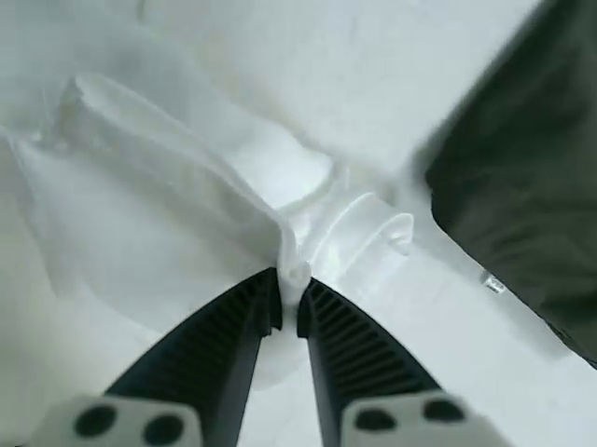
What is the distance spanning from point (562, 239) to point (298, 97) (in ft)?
0.510

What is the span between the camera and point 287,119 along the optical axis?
20.9 cm

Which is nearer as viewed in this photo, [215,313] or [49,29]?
[215,313]

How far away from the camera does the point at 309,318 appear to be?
0.119 meters

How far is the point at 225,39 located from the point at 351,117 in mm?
70

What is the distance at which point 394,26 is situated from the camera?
0.680ft

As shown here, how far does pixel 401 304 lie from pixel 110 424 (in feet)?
0.625

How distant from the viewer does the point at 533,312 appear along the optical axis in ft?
0.835

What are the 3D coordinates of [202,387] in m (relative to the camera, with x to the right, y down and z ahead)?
(-0.021, 0.033, 0.085)

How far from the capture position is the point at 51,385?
21.9 centimetres

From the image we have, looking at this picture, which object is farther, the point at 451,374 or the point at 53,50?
the point at 451,374

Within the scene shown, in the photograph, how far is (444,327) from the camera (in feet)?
0.811

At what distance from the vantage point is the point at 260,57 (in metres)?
0.201

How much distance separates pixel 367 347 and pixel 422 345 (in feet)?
0.533

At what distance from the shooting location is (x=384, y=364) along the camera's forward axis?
9.3 cm

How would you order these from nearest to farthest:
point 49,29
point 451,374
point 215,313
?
point 215,313 → point 49,29 → point 451,374

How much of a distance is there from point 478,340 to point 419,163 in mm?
114

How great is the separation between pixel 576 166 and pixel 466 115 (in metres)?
0.059

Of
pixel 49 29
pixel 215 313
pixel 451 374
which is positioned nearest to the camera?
pixel 215 313

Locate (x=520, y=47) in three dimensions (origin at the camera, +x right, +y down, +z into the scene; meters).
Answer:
(0.108, -0.091, 0.217)

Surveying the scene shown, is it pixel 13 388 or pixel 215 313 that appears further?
pixel 13 388

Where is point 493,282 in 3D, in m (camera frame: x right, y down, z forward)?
(0.107, 0.034, 0.244)

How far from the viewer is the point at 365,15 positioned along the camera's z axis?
20.4 cm
